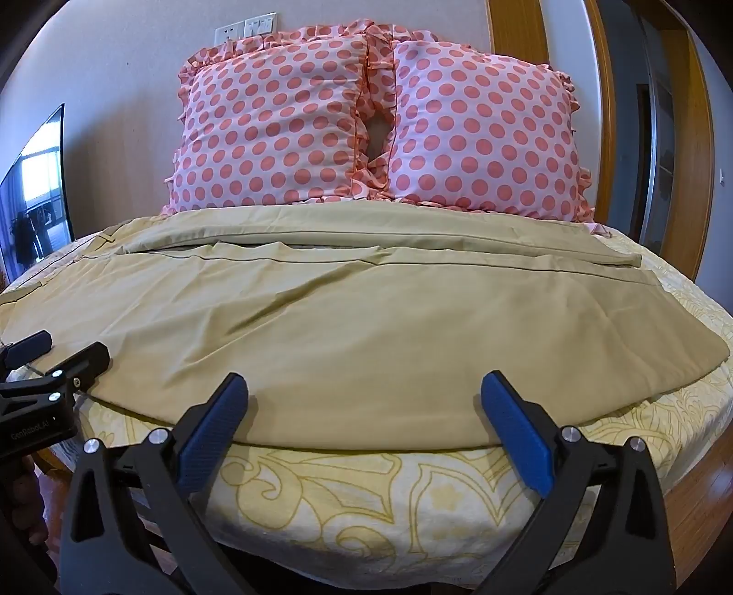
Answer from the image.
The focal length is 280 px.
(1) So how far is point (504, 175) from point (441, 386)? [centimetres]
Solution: 42 cm
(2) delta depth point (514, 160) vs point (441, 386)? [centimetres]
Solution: 26 cm
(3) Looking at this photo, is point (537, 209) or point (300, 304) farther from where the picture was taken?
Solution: point (537, 209)
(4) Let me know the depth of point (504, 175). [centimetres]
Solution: 40 cm
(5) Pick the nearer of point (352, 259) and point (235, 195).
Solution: point (352, 259)
